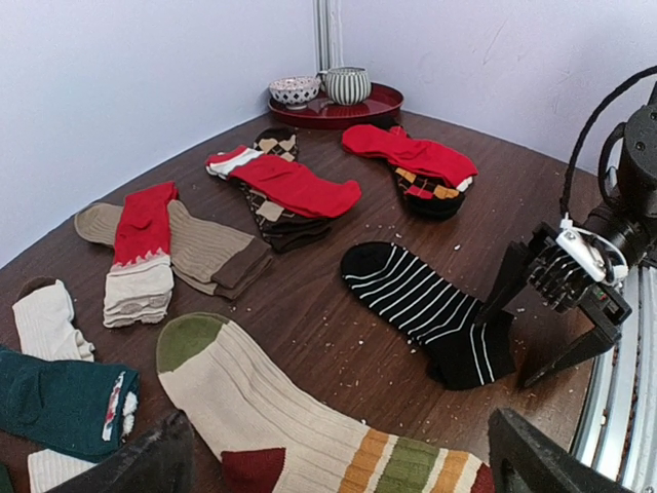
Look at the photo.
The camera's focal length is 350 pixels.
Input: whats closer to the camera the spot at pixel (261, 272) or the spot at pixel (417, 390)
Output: the spot at pixel (417, 390)
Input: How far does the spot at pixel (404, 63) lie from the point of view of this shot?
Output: approximately 28.1 inches
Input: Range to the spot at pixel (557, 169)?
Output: approximately 20.2 inches
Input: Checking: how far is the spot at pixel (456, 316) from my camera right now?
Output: approximately 11.7 inches
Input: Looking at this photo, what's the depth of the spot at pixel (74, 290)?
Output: approximately 13.3 inches
